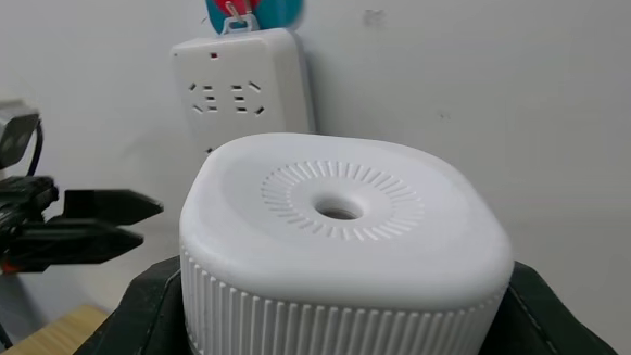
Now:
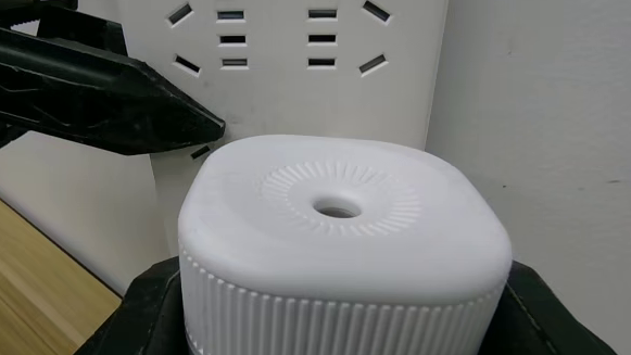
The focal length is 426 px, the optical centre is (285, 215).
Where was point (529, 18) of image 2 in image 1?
[364, 119]
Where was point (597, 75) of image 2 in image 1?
[405, 137]
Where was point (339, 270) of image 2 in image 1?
moved
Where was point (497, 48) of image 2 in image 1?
[357, 136]
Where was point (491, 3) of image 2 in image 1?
[345, 116]
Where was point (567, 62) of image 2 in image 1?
[389, 134]
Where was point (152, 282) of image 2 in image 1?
on the gripper
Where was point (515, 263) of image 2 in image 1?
on the gripper
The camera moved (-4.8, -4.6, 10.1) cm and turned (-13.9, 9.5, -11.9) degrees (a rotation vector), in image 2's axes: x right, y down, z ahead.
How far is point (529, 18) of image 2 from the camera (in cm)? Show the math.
Same point in image 1: (364, 119)
Lens distortion: small
Without the rotation = (364, 119) rotated by (13.9, -9.5, 11.9) degrees = (327, 19)
Disparity in x = 327 - 529 = -202 px
Pixels from centre = 327 - 285 = 42 px
Depth = (focal length · move right - pixels from centre · move ahead) / disparity = (426 · (-4.8) - 42 · 10.1) / (-202) = (-2044.8 - 424.2) / (-202) = -2469 / (-202) = 12.2 cm
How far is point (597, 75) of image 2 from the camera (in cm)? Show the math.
Same point in image 1: (405, 137)
Lens distortion: small
Without the rotation = (405, 137) rotated by (13.9, -9.5, 11.9) degrees = (362, 50)
Disparity in x = 362 - 597 = -235 px
Pixels from centre = 362 - 285 = 77 px
Depth = (focal length · move right - pixels from centre · move ahead) / disparity = (426 · (-4.8) - 77 · 10.1) / (-235) = (-2044.8 - 777.7) / (-235) = -2822.5 / (-235) = 12.0 cm
